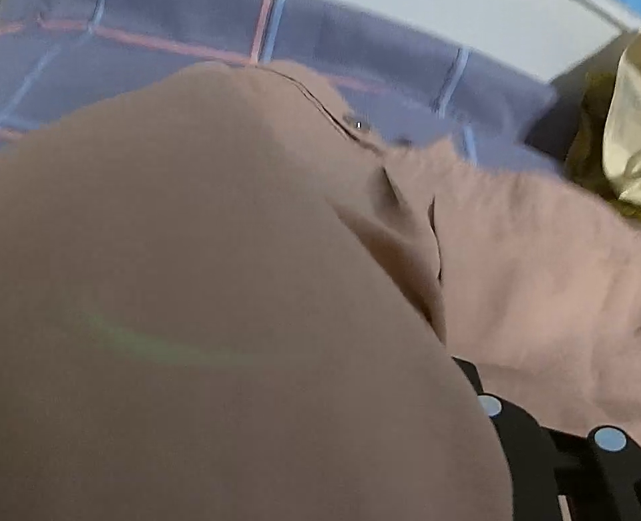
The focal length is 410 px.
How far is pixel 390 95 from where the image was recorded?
1.023 ft

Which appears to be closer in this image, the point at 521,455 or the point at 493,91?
the point at 521,455

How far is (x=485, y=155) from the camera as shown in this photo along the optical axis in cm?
28.6

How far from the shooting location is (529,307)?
0.16m

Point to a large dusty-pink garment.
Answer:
(549, 274)

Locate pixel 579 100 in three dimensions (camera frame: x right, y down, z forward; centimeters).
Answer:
(23.9, -14.9, 30.8)

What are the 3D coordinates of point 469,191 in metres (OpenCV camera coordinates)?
(0.071, -0.033, 0.186)

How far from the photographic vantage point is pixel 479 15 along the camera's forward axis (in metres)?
0.28

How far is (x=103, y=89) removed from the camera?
0.23 meters

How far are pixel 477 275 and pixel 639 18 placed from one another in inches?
12.21

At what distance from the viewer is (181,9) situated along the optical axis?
0.28 meters

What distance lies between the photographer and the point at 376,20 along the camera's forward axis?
0.29 m

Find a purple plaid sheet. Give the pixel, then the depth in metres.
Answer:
[148,67], 0.262 metres

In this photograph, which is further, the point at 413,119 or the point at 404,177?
the point at 413,119

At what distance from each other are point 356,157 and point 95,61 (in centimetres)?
22.5

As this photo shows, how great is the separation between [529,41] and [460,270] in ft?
0.84

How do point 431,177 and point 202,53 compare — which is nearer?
point 431,177

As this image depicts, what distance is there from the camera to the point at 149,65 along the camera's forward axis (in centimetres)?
26.4

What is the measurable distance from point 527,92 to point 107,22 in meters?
0.38
